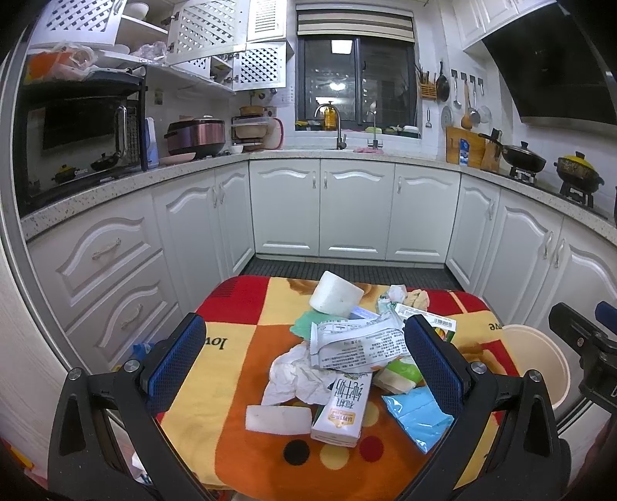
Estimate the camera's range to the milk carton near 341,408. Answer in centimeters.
It's about 19.6 cm away.
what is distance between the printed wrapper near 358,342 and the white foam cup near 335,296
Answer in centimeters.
roughly 9.3 cm
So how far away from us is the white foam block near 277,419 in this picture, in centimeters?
It's about 18.3 cm away.
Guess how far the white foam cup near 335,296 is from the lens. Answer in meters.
0.335 m.
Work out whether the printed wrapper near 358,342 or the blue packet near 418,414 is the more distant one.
The printed wrapper is deeper.
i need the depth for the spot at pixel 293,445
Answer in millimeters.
I'd estimate 186 mm.
